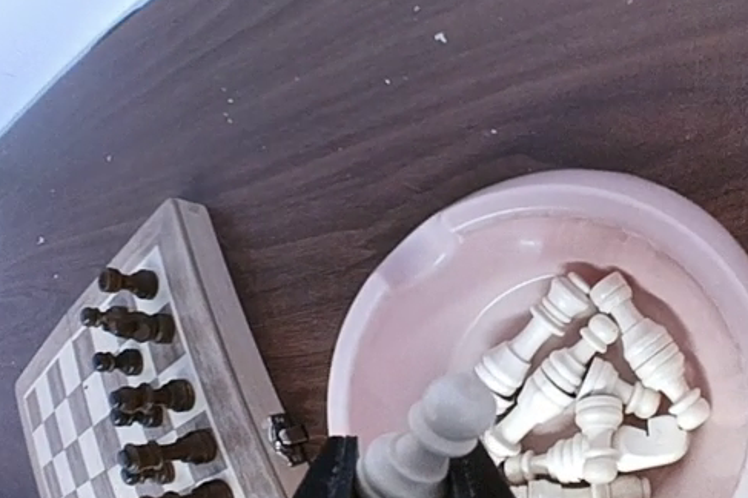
Prompt: How far off are the gripper fingertips from the chessboard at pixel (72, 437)? (in centimetres)
Response: About 32.1cm

Prompt: So how far away from us is the cream-white pawn at pixel (653, 355) in this picture? (in centimetres)
Response: About 14.4cm

Prompt: To grab the cream-white pawn at pixel (653, 355), do I steer left or right?
Response: Right

Prompt: Give me the side offset to the pink bowl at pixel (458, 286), measured from the fingertips. (in centimetres)
Response: Right: 2.0cm

